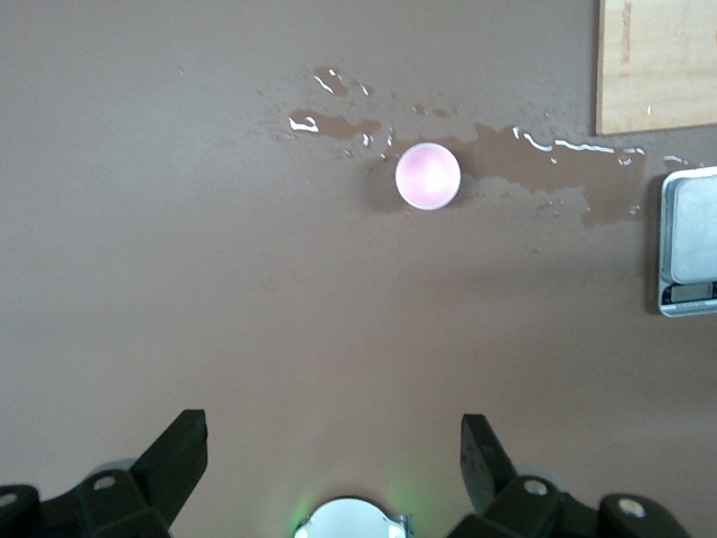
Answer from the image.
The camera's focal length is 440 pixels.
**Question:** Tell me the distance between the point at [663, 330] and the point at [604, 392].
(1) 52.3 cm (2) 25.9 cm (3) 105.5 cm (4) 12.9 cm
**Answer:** 4

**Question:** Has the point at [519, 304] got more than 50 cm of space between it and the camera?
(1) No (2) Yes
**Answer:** 2

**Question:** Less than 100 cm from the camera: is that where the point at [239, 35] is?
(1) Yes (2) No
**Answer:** 1

